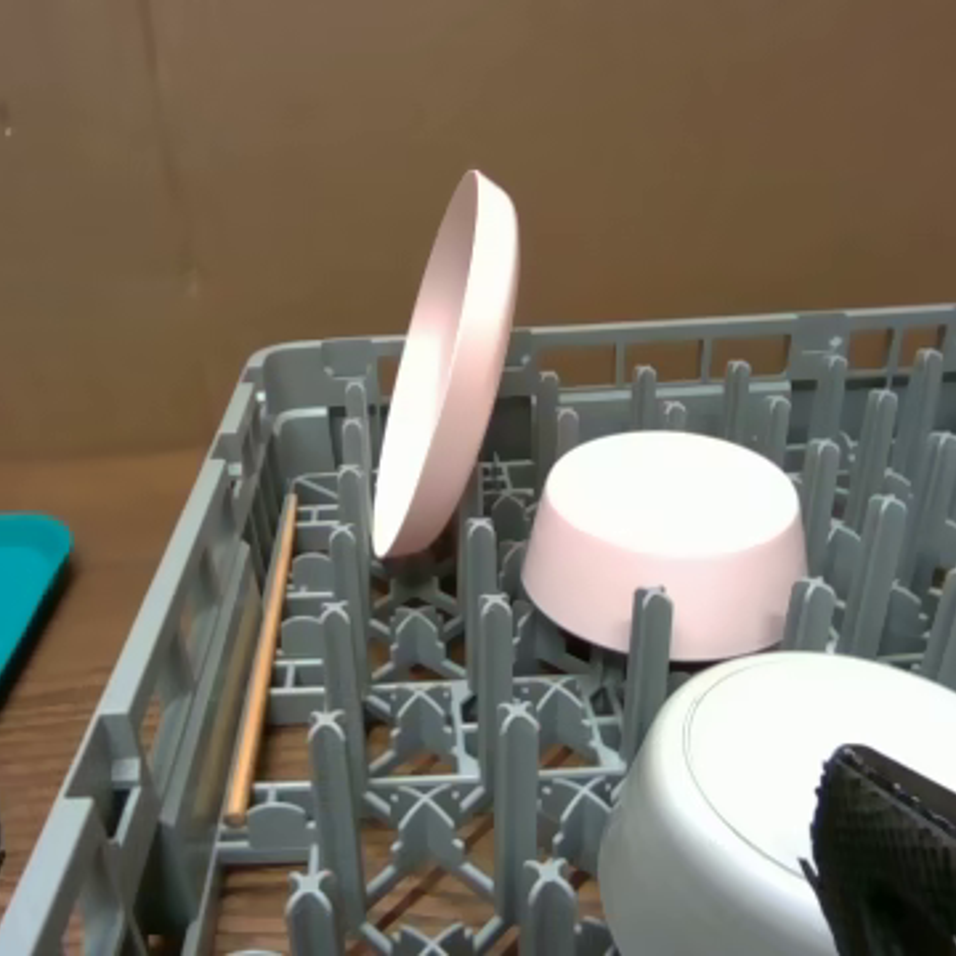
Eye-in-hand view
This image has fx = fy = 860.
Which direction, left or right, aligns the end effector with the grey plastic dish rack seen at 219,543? left
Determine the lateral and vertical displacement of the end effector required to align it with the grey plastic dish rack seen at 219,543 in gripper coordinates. 7.3cm to the left and 9.5cm down
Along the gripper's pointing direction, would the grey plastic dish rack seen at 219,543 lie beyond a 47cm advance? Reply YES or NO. NO
